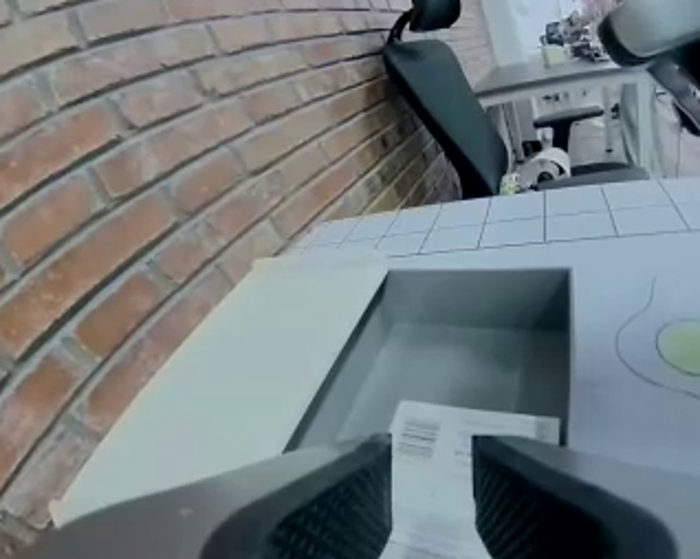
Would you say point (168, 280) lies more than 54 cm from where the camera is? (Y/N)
N
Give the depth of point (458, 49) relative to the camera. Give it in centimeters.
134.9 cm
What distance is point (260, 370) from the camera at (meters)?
0.195 m
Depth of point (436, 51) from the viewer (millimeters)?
855 mm
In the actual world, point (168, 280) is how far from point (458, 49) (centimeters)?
163.1 cm
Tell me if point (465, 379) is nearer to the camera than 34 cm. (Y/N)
Y
